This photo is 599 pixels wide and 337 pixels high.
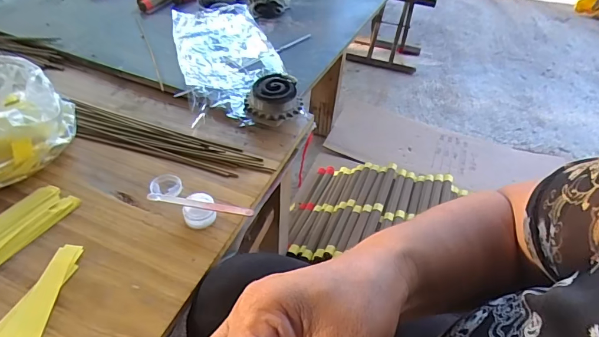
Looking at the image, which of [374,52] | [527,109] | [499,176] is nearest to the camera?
[499,176]

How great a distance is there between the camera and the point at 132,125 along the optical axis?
0.565 metres

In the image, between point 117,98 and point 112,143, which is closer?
point 112,143

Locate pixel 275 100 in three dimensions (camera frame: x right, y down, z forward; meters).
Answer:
(-0.035, -0.099, 0.558)

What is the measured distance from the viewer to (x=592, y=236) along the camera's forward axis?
8.26 inches

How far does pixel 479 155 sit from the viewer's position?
120.0 cm

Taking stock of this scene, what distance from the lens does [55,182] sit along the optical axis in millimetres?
481

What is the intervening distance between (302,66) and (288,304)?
0.578m

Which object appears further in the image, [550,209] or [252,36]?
[252,36]

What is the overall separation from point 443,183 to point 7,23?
96.9cm

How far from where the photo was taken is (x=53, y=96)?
1.614ft

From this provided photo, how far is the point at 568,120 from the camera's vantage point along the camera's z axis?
1358 mm

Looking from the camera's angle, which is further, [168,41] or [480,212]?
[168,41]

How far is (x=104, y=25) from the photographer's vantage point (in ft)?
2.617

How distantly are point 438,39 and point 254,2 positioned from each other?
121.4 cm

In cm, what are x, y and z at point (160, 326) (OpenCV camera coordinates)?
(-13.1, 14.8, 36.2)

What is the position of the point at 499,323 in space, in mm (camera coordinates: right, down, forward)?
(110, 85, 212)

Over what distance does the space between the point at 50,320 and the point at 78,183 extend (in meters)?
0.183

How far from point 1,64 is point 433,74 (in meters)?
1.414

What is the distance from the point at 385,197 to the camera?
90.4 cm

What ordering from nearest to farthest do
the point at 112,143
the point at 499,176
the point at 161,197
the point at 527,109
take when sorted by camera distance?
1. the point at 161,197
2. the point at 112,143
3. the point at 499,176
4. the point at 527,109

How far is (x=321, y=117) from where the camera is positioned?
3.986 feet

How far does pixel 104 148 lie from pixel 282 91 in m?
0.260
